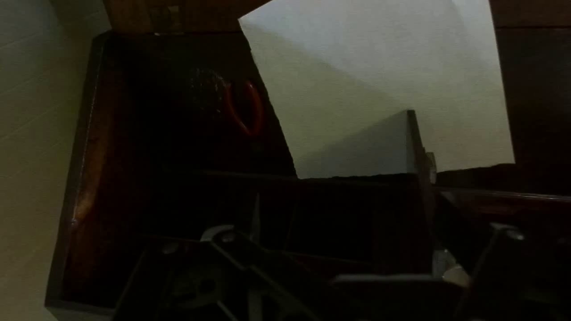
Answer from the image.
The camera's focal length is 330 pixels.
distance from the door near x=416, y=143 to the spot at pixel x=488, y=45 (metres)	0.129
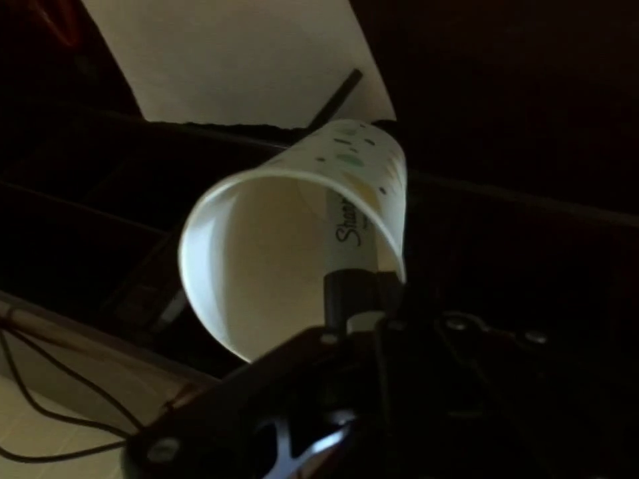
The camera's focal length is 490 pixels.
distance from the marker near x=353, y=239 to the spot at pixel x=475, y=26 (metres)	0.247
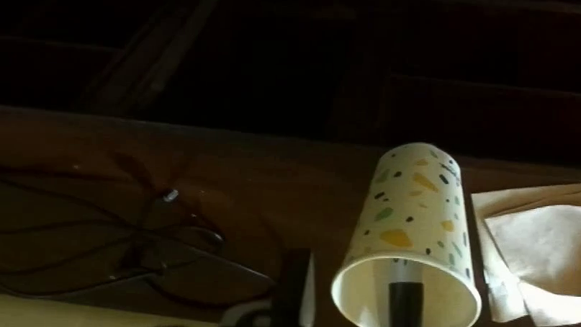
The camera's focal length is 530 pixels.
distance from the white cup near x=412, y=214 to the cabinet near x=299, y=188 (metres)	0.140
